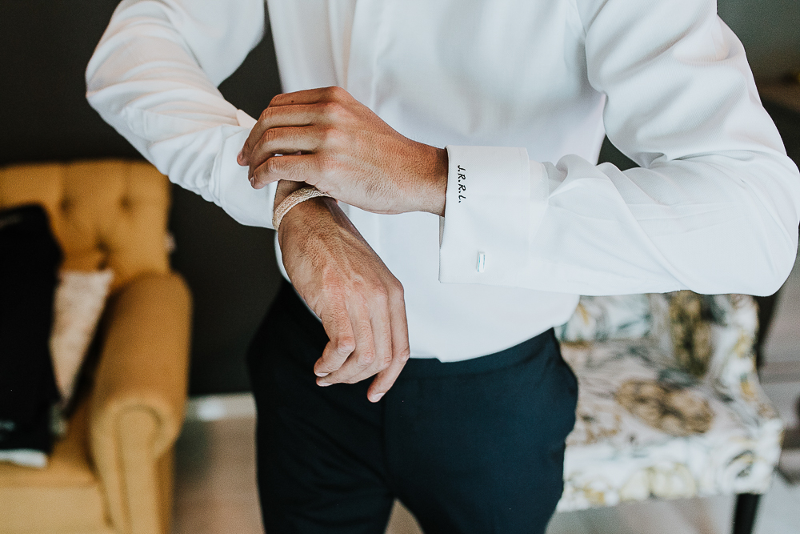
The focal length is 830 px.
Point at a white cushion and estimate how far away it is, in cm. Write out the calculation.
Position in the image: (75, 322)
Endpoints: (62, 405), (88, 272)
Size in pixels = sqrt((88 - 62)^2 + (405 - 272)^2) = 136 px
Real size ≈ 28.6 cm
Depth = focal length * real size / size in pixels = 830 * 28.6 / 136 = 174.5 cm
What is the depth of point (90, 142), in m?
2.110
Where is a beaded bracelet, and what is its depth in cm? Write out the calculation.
Position in the image: (294, 202)
Endpoints: (272, 218), (316, 188)
Size in pixels = sqrt((316 - 272)^2 + (218 - 188)^2) = 53 px
Real size ≈ 5.1 cm
Depth = focal length * real size / size in pixels = 830 * 5.1 / 53 = 79.9 cm
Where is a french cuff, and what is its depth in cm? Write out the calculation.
Position in the image: (487, 214)
Endpoints: (474, 282), (500, 147)
Size in pixels = sqrt((500 - 474)^2 + (282 - 147)^2) = 137 px
Real size ≈ 11.8 cm
Depth = focal length * real size / size in pixels = 830 * 11.8 / 137 = 71.5 cm
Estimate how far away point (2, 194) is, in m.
1.959
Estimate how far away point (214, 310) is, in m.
2.343
